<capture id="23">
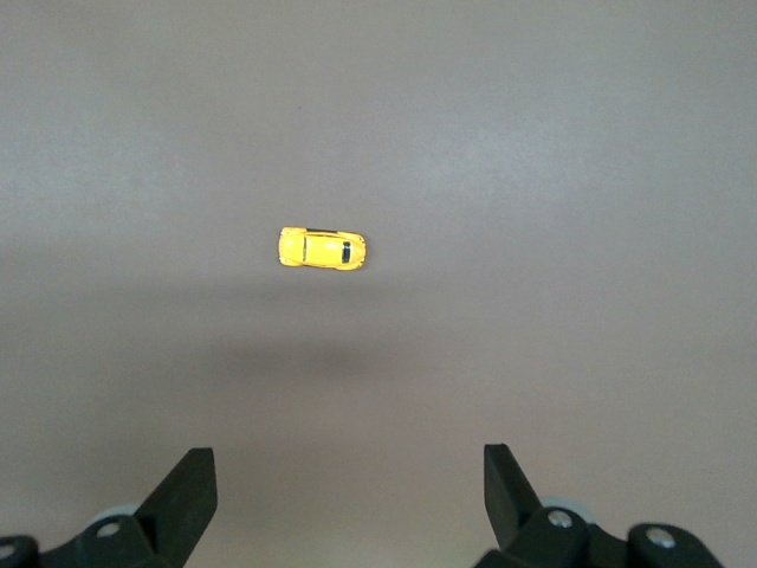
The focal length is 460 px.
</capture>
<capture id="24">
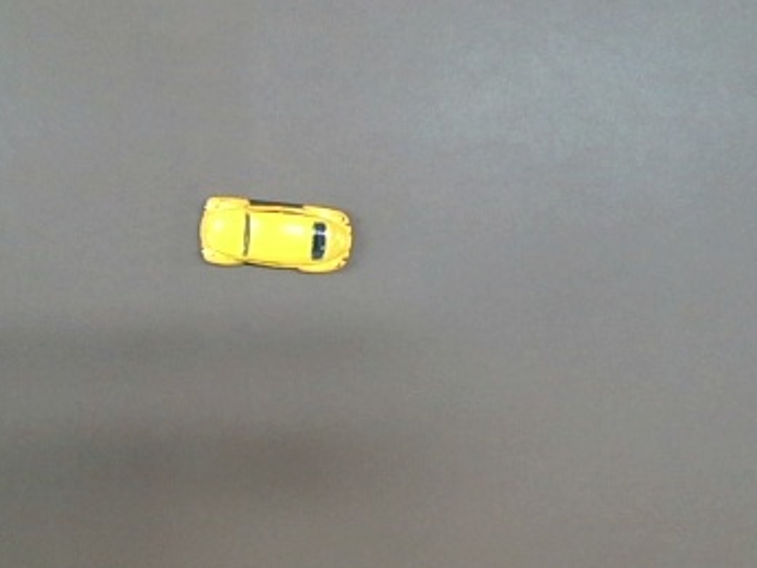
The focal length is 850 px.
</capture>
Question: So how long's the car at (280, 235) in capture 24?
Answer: approx. 4.3 inches

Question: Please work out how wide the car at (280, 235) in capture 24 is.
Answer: approx. 1.7 inches

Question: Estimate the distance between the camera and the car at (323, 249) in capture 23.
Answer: approx. 21.7 inches

